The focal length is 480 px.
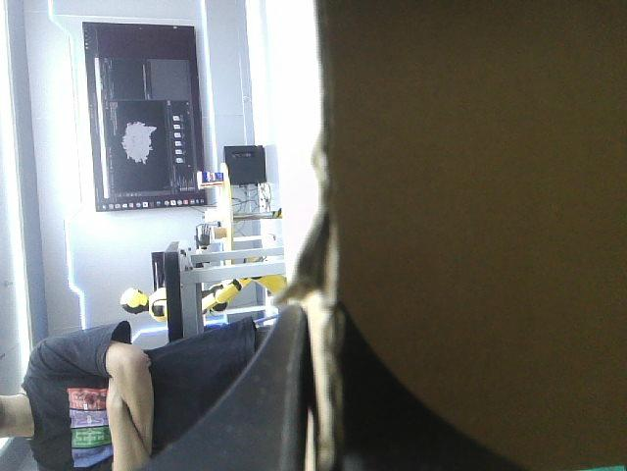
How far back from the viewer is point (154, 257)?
14.147 ft

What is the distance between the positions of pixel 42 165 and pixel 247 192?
1.807 meters

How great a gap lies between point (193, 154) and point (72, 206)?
1.159 metres

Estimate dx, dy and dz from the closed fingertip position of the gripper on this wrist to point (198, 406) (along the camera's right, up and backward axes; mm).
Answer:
(-293, -480, -1158)

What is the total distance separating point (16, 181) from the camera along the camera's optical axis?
400.1 centimetres

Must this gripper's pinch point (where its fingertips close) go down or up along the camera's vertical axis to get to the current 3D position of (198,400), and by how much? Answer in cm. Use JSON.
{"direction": "down", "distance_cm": 46.6}

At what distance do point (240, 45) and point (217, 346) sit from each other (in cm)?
381.1

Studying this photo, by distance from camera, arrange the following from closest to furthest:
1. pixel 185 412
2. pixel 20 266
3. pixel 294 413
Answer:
pixel 294 413, pixel 185 412, pixel 20 266

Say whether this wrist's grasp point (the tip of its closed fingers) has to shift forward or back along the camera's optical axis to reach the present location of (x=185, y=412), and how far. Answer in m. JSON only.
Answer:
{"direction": "forward", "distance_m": 1.149}

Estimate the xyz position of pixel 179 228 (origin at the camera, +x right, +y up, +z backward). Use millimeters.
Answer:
(-1230, -159, -4593)

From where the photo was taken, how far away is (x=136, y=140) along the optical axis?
449.1cm

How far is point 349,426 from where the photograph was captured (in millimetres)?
68

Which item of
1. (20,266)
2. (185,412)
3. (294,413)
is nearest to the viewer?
(294,413)

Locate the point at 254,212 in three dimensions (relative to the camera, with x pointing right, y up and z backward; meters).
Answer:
(-0.525, -0.010, -4.566)

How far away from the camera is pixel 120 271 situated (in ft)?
14.762

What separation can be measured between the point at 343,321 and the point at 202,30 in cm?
486.9

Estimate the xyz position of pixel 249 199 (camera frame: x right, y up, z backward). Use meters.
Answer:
(-0.570, 0.110, -4.558)

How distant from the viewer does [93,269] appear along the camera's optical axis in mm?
4452

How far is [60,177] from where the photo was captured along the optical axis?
4.369 m

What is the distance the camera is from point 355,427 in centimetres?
6.8

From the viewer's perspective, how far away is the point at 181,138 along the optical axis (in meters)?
4.566

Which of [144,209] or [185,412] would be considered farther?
[144,209]

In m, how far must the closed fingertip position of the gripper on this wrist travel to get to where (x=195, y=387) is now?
1.284

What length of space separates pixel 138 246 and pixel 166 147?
958mm

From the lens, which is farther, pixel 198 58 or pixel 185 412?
pixel 198 58

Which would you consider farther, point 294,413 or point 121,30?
point 121,30

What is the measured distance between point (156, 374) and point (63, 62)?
3.948 meters
